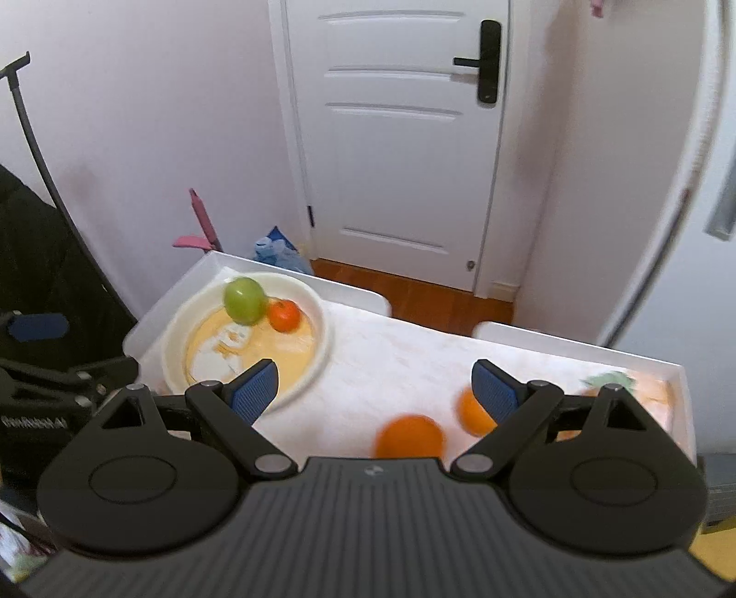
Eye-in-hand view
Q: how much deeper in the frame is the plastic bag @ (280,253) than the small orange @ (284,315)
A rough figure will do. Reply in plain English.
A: By about 26 in.
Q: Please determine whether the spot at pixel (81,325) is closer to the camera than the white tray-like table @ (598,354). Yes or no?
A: no
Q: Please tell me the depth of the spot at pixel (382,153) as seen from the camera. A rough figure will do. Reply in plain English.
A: Looks like 47 in.
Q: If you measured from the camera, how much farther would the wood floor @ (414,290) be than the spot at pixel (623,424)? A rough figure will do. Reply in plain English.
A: It's 57 in deeper.
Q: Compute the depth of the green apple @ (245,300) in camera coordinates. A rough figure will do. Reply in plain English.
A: Roughly 15 in.
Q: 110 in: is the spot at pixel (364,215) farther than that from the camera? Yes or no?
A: no
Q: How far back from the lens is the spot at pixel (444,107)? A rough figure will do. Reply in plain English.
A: It's roughly 39 in from the lens.
